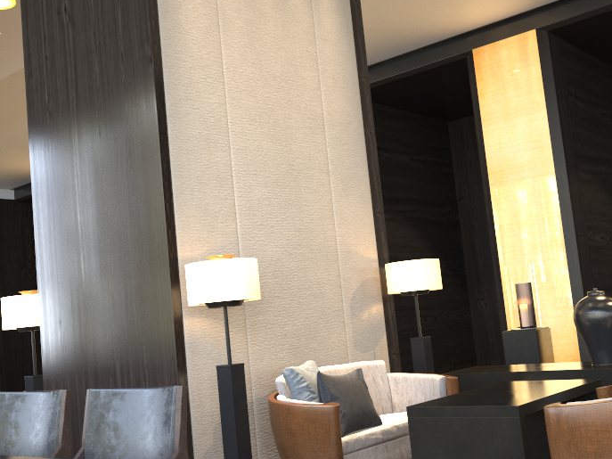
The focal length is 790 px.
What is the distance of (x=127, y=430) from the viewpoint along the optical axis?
7.82ft

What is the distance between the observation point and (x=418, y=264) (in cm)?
532

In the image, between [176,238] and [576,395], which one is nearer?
[576,395]

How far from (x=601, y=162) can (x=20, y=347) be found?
12.0 metres

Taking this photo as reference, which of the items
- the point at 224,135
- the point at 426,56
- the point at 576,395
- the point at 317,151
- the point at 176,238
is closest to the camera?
the point at 576,395

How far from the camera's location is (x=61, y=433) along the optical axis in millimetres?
2555

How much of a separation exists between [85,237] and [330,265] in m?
1.61

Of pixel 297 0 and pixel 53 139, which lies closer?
pixel 53 139

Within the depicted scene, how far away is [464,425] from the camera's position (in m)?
3.63

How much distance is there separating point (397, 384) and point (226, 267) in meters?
1.78

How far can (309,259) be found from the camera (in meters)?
5.11

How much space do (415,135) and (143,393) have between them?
34.9 ft

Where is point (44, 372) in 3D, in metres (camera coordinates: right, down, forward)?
(-1.63, 0.89, 4.86)

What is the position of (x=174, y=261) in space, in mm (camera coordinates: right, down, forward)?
(-706, 172, 4204)

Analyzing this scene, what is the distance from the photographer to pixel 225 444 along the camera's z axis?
12.9ft

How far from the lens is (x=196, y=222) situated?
4379mm

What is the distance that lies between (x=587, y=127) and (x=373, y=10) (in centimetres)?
322

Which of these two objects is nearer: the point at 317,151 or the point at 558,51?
the point at 317,151

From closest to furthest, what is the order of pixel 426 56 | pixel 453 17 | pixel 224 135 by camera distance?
pixel 224 135 → pixel 453 17 → pixel 426 56

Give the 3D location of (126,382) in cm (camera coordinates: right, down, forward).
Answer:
(-99, 85, 434)

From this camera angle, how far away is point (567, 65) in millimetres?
9843

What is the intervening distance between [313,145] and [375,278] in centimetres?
107

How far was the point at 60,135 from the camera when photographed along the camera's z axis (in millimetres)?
4817
